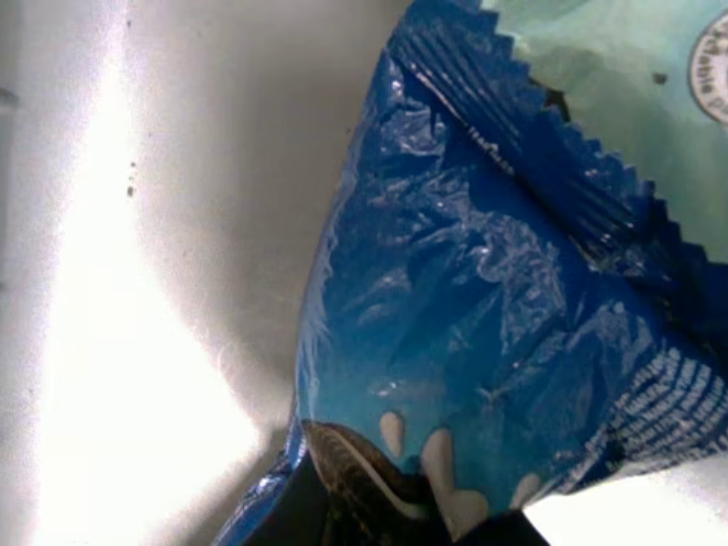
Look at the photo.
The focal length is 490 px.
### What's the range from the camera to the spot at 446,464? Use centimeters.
6.5 centimeters

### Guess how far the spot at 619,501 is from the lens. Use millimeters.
96 millimeters

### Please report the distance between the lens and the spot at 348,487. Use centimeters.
6.7 centimeters

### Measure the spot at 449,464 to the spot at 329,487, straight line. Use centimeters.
1.7 centimeters

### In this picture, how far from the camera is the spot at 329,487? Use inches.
2.6 inches

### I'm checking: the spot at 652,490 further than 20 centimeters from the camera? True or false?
False

